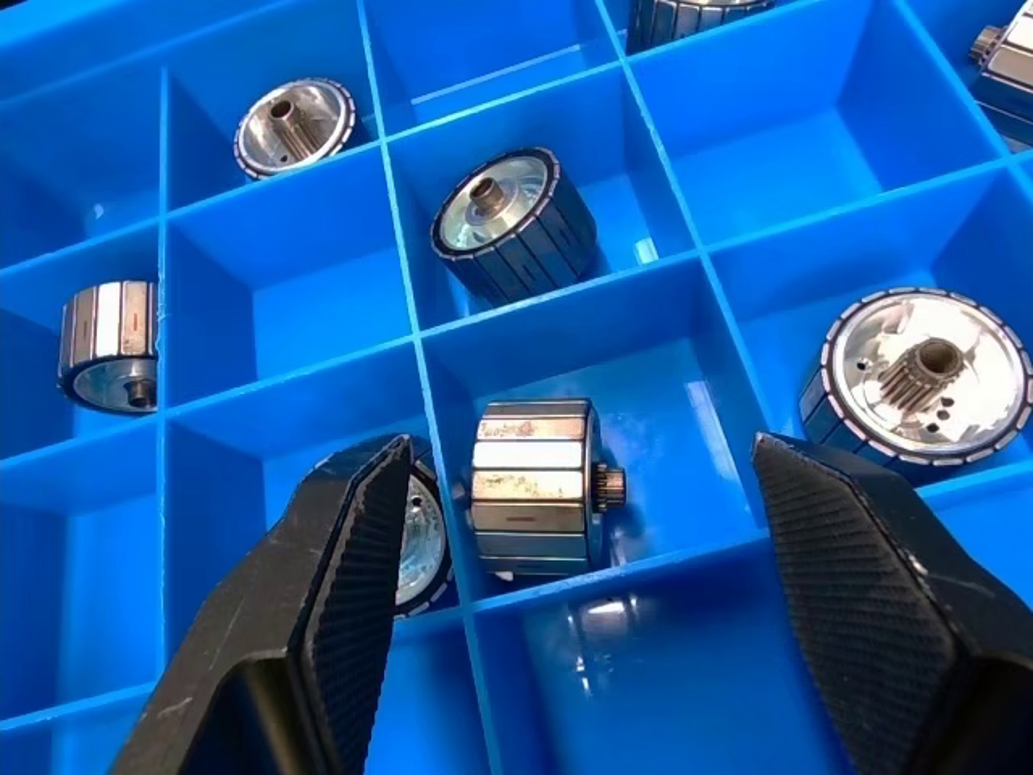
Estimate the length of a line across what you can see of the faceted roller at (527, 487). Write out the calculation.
Real span: about 2.8 cm
Endpoints: (472, 487), (625, 487)
Apparent span = 625 - 472 = 153 px
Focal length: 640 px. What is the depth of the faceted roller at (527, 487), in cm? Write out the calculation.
Distance from the camera = focal length * real span / apparent span = 640 * 2.8 / 153 = 11.7 cm
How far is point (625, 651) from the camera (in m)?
0.13
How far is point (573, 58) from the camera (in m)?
0.18
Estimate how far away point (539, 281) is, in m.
0.14
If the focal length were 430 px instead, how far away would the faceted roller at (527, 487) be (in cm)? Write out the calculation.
Distance from the camera = focal length * real span / apparent span = 430 * 2.8 / 153 = 7.9 cm
